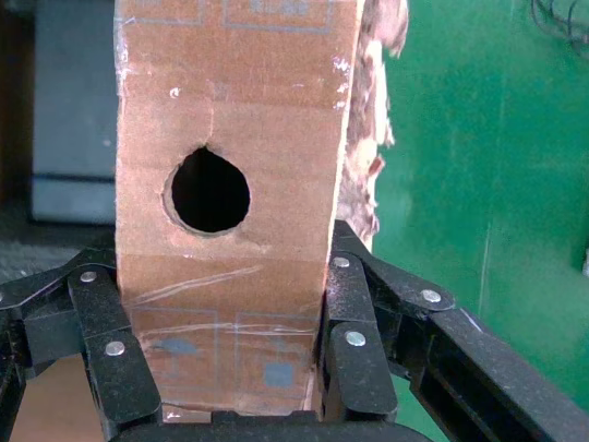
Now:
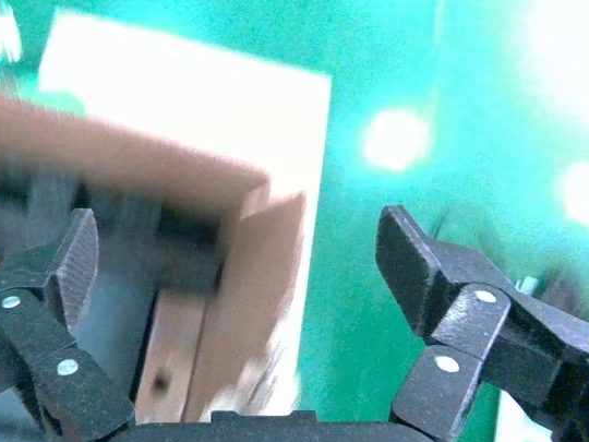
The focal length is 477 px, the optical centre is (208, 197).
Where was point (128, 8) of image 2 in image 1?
out of view
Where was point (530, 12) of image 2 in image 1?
out of view
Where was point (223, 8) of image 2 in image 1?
out of view
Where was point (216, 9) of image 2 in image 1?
out of view
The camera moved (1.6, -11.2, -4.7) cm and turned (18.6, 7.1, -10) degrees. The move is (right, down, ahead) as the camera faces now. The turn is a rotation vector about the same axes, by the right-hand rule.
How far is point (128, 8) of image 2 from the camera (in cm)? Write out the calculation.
Match in image 1: out of view, so can't triangulate
Estimated depth: about 49.3 cm
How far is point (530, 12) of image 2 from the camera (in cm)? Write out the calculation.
Match in image 1: out of view, so can't triangulate
Estimated depth: about 58.0 cm
